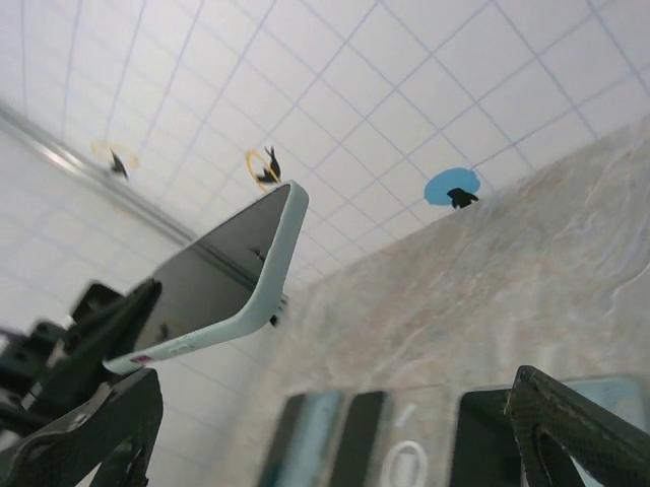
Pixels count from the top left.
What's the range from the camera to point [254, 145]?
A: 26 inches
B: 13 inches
A
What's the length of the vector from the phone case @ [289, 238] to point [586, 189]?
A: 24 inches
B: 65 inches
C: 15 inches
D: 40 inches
C
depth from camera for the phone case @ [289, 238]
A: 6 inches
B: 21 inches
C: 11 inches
A
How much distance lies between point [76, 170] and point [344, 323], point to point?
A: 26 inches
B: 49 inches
A
